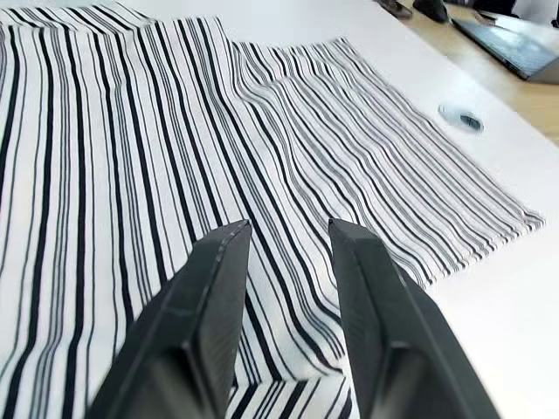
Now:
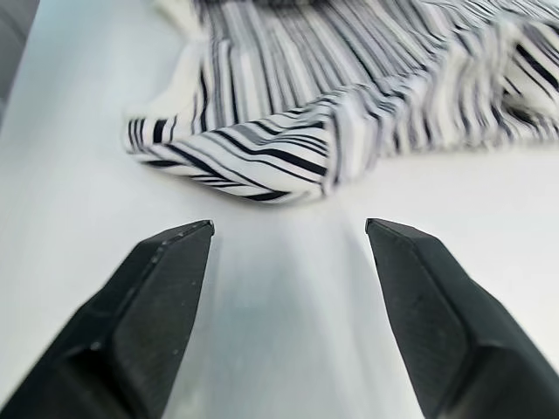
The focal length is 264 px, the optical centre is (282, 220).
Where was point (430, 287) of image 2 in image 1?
on the gripper
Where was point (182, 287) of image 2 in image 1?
on the gripper
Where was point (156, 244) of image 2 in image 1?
on the gripper
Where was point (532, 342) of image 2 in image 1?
on the gripper
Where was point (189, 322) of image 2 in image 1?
on the gripper
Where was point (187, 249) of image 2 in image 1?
on the gripper
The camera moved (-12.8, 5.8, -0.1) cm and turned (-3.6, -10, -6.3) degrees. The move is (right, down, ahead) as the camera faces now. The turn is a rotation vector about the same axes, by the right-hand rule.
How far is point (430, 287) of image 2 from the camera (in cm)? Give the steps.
Match in image 1: it moves with the camera, so can't triangulate
Estimated depth ≈ 6.0 cm
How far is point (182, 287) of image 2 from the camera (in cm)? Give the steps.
Match in image 1: it moves with the camera, so can't triangulate
Estimated depth ≈ 7.5 cm
